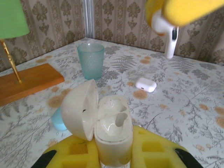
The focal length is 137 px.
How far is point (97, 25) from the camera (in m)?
0.787
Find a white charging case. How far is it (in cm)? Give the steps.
Position in the image: (113, 135)
Edge pixels: (71, 89), (131, 147)
Size in pixels = √((131 - 71)² + (147 - 89)²) = 83 px
True size ≈ 4.2 cm
Distance = focal length × true size / size in pixels = 137 × 4.2 / 83 = 6.9 cm
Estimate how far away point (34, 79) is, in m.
0.397
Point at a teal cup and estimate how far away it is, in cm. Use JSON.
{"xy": [90, 61], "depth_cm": 37.8}
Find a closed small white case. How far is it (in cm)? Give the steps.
Position in the image: (146, 84)
Edge pixels: (136, 81), (155, 88)
Size in pixels = √((155 - 136)² + (88 - 81)²) = 20 px
True size ≈ 5.6 cm
Distance = focal length × true size / size in pixels = 137 × 5.6 / 20 = 38.4 cm
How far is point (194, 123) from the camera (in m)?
0.302
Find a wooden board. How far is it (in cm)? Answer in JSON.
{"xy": [28, 82], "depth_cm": 38.3}
